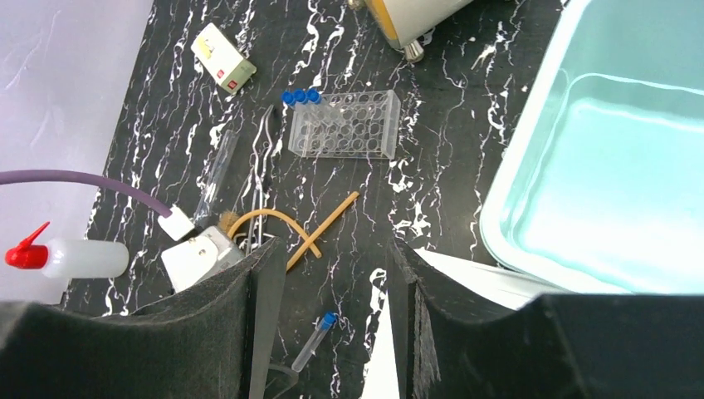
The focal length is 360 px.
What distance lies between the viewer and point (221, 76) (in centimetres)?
53.6

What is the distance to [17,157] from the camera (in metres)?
0.592

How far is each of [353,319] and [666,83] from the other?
14.83 inches

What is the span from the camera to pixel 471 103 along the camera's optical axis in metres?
0.413

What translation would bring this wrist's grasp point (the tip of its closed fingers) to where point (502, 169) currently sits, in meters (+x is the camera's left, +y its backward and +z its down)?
(-0.113, -0.101, -0.041)

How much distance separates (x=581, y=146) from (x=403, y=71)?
0.221m

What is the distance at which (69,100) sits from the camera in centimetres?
64.1

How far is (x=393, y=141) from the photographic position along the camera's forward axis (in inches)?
17.16

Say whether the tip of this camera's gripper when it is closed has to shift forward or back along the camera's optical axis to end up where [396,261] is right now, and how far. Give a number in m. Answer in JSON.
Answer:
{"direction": "back", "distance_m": 0.033}

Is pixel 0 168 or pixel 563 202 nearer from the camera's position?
pixel 563 202

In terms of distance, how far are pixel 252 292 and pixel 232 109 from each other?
0.520 metres

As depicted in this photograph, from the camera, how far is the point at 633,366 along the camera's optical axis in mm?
30

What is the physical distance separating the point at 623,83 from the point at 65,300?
2.890 feet

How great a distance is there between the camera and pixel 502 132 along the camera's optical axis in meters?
0.394

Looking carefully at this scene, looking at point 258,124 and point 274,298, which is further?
point 258,124

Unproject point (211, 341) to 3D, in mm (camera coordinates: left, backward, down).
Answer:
(27, -69, 27)

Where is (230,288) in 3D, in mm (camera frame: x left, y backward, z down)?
(31, -90, 21)

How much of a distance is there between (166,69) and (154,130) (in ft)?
0.377

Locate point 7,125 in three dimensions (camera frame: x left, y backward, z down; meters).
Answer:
(0.557, -0.574, -0.124)

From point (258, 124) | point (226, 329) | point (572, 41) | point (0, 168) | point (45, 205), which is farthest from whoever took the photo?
point (45, 205)

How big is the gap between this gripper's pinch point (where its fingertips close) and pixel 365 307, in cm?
29.1

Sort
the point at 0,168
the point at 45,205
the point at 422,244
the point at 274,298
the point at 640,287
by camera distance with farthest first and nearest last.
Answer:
the point at 45,205 > the point at 0,168 > the point at 422,244 > the point at 640,287 > the point at 274,298

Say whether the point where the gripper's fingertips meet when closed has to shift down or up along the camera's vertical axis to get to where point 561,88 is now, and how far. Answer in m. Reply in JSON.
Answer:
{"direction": "up", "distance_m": 0.113}

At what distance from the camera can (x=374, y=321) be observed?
41.3 cm

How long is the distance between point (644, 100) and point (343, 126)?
316 millimetres

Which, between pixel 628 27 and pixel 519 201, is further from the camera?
pixel 519 201

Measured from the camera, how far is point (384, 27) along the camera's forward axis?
348 mm
